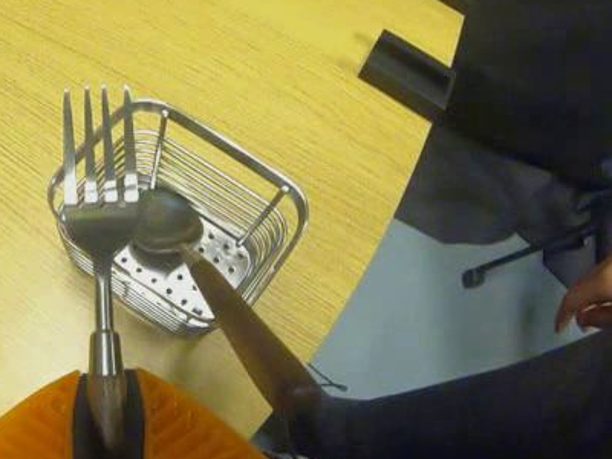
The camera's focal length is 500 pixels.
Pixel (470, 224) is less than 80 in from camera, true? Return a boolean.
true
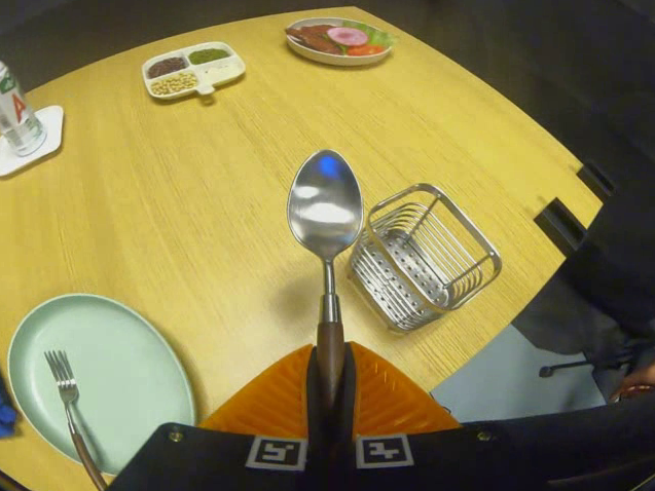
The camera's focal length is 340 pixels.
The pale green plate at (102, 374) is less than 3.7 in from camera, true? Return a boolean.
false
